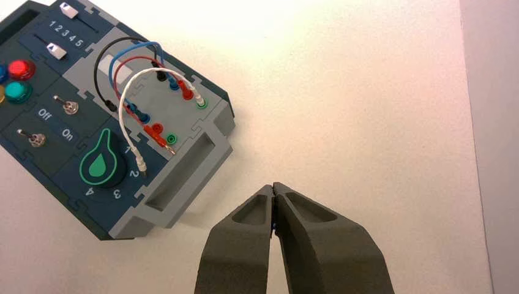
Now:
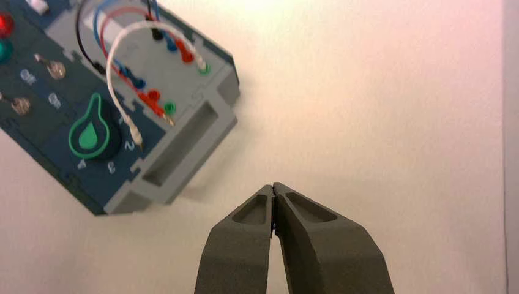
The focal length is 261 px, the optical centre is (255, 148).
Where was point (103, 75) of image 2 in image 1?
[113, 112]
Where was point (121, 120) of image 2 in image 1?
[128, 151]
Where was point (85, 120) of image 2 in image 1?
[95, 152]
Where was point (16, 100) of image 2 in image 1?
[33, 135]
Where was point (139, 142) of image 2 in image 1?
[143, 170]
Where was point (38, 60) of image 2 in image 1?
[55, 99]
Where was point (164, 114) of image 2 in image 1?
[166, 145]
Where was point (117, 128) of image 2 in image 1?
[123, 158]
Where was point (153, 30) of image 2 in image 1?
[158, 72]
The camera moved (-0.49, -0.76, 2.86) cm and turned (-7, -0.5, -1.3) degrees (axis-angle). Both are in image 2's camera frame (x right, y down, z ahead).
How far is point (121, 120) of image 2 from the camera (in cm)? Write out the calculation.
In image 1: (128, 151)
Lens distortion: small
Without the rotation = (128, 151) rotated by (7, 0.5, 1.3) degrees = (130, 116)
Shift in x = 130 − 121 = 9 px, too small to triangulate
Depth ≈ 27.4 cm
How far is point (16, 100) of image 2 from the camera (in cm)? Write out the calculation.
In image 1: (33, 135)
Lens distortion: small
Without the rotation = (33, 135) rotated by (7, 0.5, 1.3) degrees = (34, 98)
Shift in x = 34 − 16 = 18 px
Pixels from centre = 34 − 255 = -221 px
Depth = (focal length × move right − pixels from centre × move ahead) ÷ shift = (261 × (-0.49) − (-221) × 2.86) ÷ 18 = (-127.89 − (-632.06)) ÷ 18 = 504.17 ÷ 18 = 28.0 cm
